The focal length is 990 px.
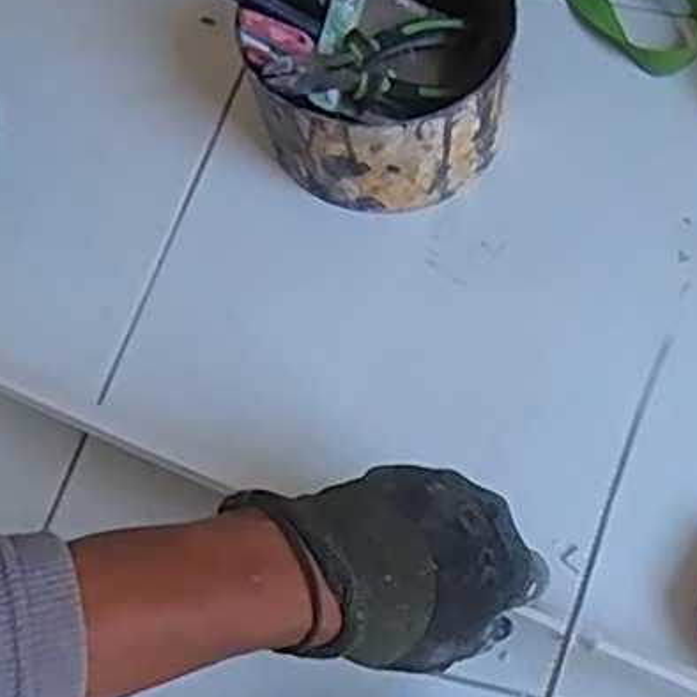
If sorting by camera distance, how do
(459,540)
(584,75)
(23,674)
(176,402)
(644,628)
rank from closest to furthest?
(23,674)
(459,540)
(644,628)
(176,402)
(584,75)

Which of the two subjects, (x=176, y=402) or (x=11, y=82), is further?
(x=11, y=82)

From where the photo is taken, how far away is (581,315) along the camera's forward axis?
62.4cm

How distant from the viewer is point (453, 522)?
16.45 inches

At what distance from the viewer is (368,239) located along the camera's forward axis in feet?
2.154

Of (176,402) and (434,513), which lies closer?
(434,513)

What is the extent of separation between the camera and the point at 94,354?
2.042ft

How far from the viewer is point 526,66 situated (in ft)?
2.218

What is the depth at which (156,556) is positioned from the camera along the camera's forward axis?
36.8cm

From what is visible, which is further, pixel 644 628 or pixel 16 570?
pixel 644 628

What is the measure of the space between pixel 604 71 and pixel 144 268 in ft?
1.129

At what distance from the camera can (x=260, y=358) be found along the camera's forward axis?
0.638m

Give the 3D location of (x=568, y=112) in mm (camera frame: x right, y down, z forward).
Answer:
(150, -161, 664)

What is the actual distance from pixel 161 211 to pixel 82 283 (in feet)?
0.234

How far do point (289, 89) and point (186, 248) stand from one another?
133mm

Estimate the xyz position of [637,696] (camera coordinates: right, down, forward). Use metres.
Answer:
(0.152, 0.183, 0.511)

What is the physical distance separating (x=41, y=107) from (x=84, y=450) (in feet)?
0.918

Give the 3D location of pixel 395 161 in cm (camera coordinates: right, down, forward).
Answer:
(2.9, -11.4, 60.5)

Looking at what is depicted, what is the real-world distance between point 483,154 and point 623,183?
0.312 ft

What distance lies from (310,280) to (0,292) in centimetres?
19.2

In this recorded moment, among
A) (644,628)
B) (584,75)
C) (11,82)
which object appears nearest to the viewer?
(644,628)

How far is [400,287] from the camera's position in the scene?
644mm

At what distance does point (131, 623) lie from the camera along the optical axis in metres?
0.349
